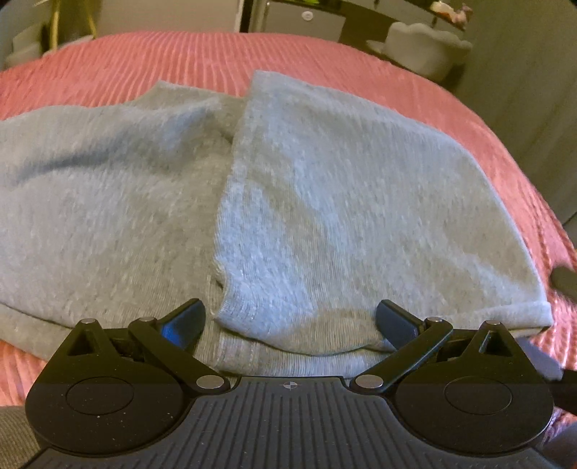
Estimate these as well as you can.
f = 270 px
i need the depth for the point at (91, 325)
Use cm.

7.2 cm

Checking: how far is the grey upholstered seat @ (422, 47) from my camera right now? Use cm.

100.0 cm

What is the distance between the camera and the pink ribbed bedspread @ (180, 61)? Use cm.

30.0 cm

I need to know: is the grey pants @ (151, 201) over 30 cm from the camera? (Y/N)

N

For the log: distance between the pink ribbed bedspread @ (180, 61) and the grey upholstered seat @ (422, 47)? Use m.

1.318 m

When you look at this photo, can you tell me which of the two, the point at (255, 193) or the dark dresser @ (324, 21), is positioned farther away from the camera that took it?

the dark dresser @ (324, 21)

